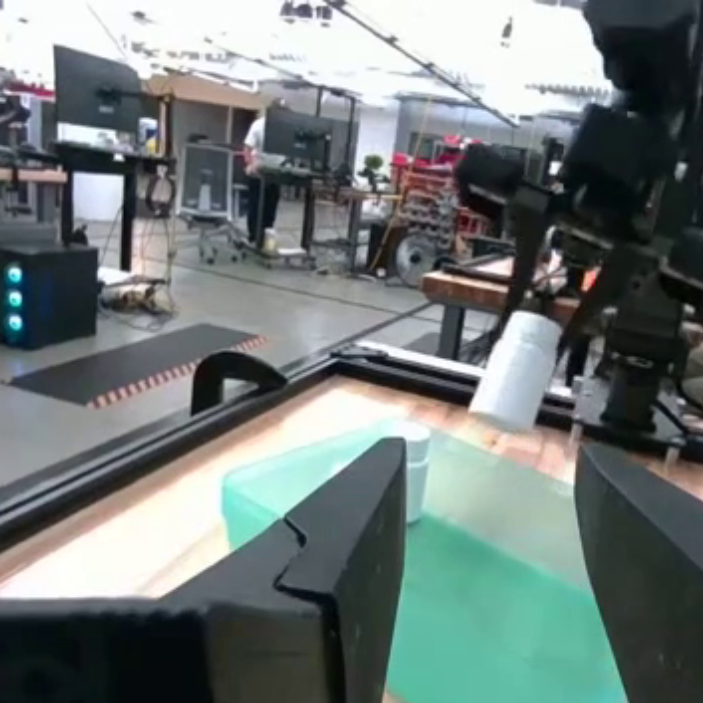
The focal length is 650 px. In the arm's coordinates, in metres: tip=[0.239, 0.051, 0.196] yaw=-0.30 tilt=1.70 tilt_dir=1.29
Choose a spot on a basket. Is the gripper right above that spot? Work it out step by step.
Basket: pixel (457, 568)
Going straight down, the gripper lands: below the picture
Gap right in the picture ~ 0.032 m
Gap up in the picture ~ 0.320 m
Picture right, in the arm's axes = (cos(yaw), sin(yaw)) = (cos(-0.30), sin(-0.30)) = (0.955, -0.296)
Picture up, in the arm's axes = (-sin(yaw), cos(yaw)) = (0.296, 0.955)
Move = gap right * picture right + gap up * picture up = 0.032 * (0.955, -0.296) + 0.320 * (0.296, 0.955) = (0.125, 0.296) m
Goal = tip + move = (0.239, 0.051) + (0.125, 0.296) = (0.364, 0.347) m
Distance to move = sqrt(0.125**2 + 0.296**2) = 0.321 m
Lined up (within 0.02 m)? 0.321 >= 0.02, so no
